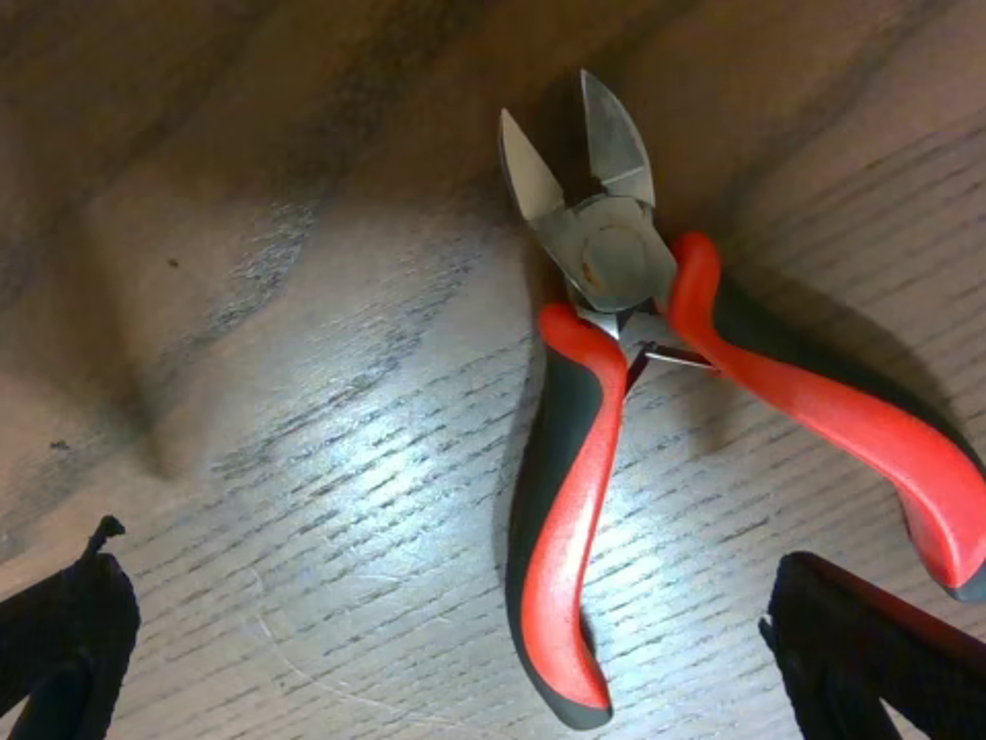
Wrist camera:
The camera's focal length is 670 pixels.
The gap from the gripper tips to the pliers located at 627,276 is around 5.3 centimetres.
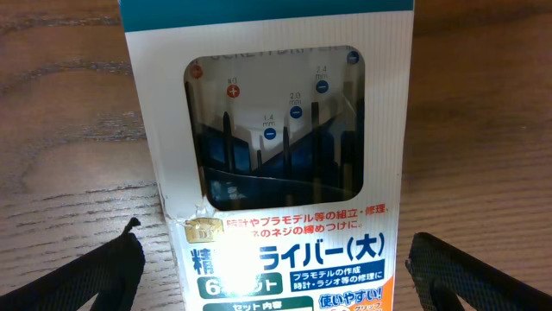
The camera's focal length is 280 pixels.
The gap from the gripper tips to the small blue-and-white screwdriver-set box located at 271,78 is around 5.9 centimetres.
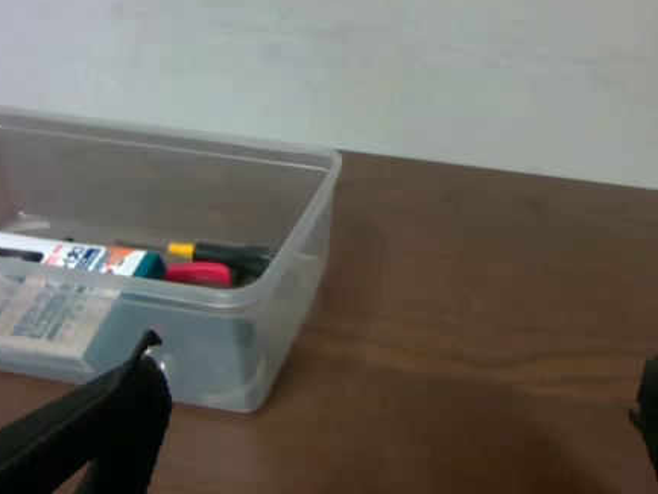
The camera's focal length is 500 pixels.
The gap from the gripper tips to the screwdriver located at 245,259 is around 30.3 centimetres.
